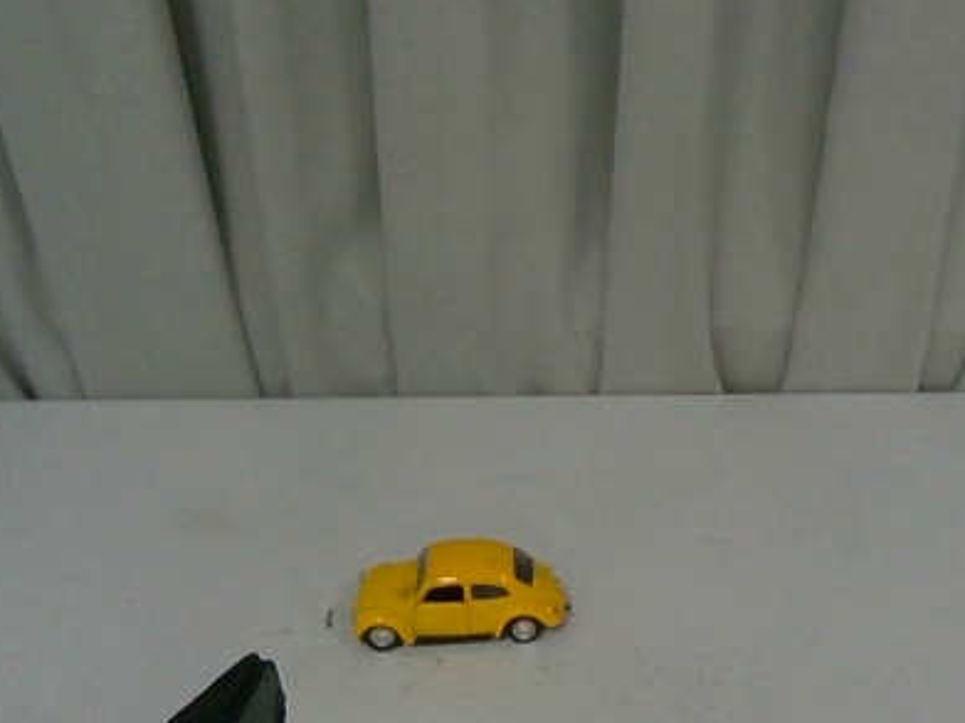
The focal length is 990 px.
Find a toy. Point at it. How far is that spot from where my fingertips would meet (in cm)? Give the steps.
Where the fingertips would meet: pixel (633, 662), depth ≈ 10.0 cm
Toy: pixel (465, 590), depth ≈ 44.7 cm
Ahead = object depth − fingertip depth = 44.7 − 10.0 = 34.7 cm
Right of the fingertips ≈ -4.9 cm
Down from the fingertips ≈ 4.5 cm
Straight-line distance = √(ahead² + right² + down²) = √(34.7² + (-4.9)² + 4.5²) = 35.3 cm
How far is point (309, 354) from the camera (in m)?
0.650
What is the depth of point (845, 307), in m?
0.622
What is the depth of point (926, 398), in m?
0.671
